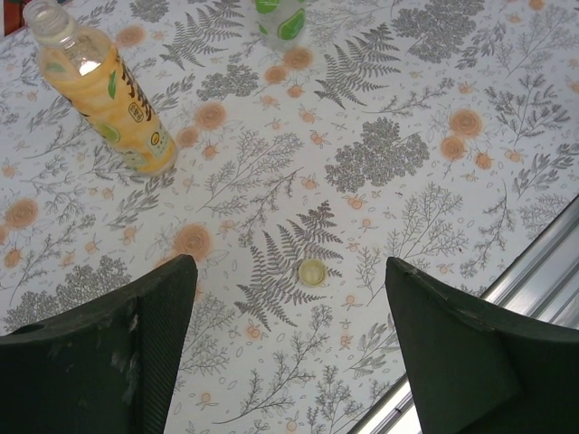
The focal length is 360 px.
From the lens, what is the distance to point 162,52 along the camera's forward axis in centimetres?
50.6

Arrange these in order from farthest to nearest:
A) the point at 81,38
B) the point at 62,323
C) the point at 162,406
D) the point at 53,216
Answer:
the point at 53,216 → the point at 81,38 → the point at 162,406 → the point at 62,323

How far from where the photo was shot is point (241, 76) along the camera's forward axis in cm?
48.5

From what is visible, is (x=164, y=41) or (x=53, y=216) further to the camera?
(x=164, y=41)

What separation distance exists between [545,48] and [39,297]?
712 mm

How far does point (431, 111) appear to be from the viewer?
1.480ft

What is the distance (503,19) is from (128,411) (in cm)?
62.8

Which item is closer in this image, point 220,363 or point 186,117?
point 220,363

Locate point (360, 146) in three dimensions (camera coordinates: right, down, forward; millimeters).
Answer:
(92, -88, 440)

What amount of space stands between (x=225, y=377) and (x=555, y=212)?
408 mm

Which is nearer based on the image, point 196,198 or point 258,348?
point 258,348

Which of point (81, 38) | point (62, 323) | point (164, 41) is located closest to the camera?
point (62, 323)

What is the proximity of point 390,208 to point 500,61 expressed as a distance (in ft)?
0.878

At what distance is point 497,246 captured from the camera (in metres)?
0.390

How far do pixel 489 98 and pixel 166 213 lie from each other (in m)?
0.435

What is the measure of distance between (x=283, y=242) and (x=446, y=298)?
310 mm

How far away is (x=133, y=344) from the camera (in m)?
0.090

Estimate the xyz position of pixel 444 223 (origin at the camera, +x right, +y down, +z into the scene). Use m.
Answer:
(0.180, 0.007, 0.402)

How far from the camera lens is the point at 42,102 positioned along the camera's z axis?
48.8 cm

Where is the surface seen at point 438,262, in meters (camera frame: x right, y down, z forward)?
(0.167, 0.049, 0.388)

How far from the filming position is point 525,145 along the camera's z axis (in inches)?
16.90

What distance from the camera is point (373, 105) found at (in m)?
0.458

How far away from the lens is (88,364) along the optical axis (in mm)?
72
